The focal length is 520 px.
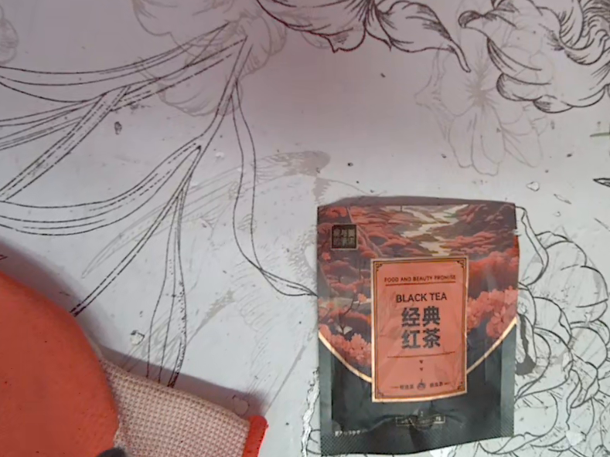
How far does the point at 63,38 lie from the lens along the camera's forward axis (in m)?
0.195

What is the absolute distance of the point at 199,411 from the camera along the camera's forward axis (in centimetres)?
19.8

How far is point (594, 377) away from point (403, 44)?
0.485 feet

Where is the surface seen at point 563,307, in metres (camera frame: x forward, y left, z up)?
(0.198, -0.104, -0.030)

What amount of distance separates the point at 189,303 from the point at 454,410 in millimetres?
107

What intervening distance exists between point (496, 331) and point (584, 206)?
5.9 centimetres

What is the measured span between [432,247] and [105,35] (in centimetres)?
13.7

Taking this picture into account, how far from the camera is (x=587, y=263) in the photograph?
0.642ft

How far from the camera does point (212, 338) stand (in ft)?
0.667

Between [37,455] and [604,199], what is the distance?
0.225 m

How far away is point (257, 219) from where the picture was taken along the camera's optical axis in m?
0.199

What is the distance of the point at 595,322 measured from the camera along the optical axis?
198 mm

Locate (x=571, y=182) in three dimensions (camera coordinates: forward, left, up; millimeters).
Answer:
(193, -107, 17)

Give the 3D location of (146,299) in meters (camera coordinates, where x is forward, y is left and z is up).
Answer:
(0.203, 0.055, -0.023)

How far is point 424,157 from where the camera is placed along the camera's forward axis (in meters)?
0.194

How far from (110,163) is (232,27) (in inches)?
2.47

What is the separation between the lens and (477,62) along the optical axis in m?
0.189

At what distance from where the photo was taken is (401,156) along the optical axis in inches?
7.65
